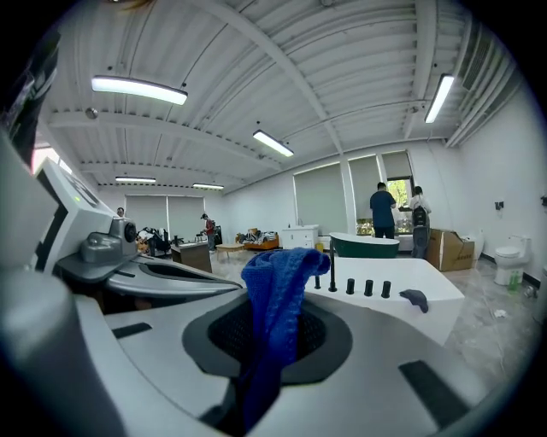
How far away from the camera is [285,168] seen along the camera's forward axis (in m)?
4.020

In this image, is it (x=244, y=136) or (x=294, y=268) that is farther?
(x=244, y=136)

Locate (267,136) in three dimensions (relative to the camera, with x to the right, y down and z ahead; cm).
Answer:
(-3.9, -163.2, 210.9)

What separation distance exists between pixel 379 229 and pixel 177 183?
6.313 meters

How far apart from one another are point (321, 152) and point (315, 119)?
1386 millimetres

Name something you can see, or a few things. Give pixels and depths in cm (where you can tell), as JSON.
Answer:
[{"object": "dark cloth", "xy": [415, 299]}, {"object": "blue cloth", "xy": [285, 271], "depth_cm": 7.7}]

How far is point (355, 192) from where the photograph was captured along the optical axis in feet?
10.476

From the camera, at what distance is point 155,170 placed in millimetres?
2898

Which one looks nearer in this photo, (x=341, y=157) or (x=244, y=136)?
(x=244, y=136)

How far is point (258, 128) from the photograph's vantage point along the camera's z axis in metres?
2.252

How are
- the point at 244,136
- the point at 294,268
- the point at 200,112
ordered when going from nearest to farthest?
the point at 294,268 → the point at 200,112 → the point at 244,136

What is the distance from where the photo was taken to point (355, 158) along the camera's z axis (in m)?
3.050

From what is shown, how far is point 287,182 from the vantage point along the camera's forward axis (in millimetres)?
4241

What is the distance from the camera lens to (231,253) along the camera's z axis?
173.24 inches

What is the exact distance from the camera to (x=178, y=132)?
66.47 inches

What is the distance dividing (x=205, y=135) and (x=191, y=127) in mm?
303

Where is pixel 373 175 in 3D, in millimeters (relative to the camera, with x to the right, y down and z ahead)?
(2808, -1376, 2865)

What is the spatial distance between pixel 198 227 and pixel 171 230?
1.127 m
